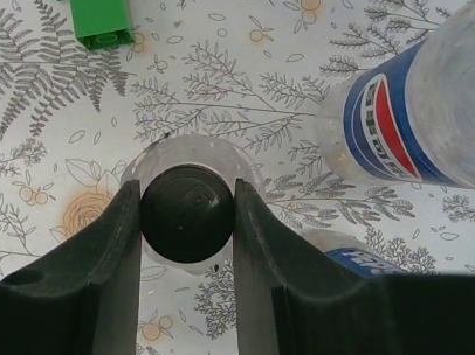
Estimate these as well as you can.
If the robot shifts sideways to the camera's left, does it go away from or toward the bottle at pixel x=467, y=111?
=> Away from
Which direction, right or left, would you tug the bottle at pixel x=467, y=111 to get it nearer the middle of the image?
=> Left
